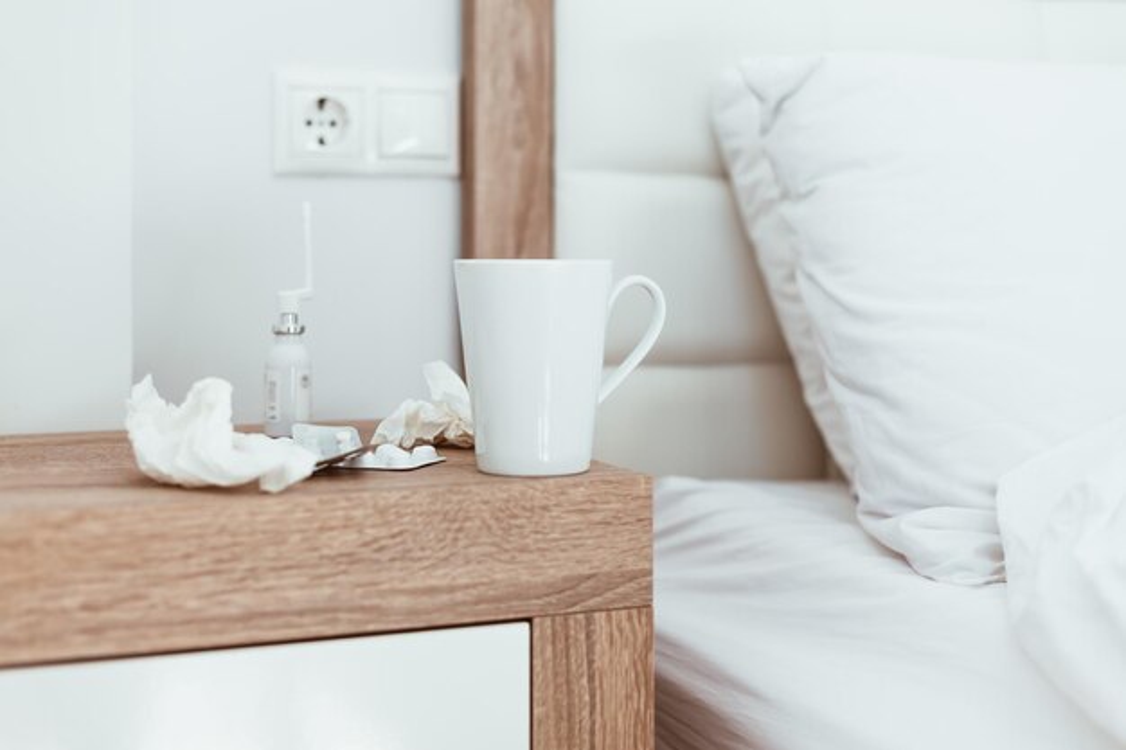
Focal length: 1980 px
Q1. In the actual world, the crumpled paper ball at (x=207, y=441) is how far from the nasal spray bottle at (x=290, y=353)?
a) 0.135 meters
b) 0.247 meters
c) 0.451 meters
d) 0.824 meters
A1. b)

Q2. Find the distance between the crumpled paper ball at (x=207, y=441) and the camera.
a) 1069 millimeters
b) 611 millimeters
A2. a)

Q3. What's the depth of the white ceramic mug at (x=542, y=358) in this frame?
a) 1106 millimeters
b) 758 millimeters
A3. a)

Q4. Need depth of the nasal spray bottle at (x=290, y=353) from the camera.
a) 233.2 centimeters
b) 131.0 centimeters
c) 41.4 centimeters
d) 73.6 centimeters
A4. b)

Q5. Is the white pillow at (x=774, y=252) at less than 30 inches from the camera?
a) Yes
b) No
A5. b)

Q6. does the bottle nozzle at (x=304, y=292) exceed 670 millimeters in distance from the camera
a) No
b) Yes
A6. b)

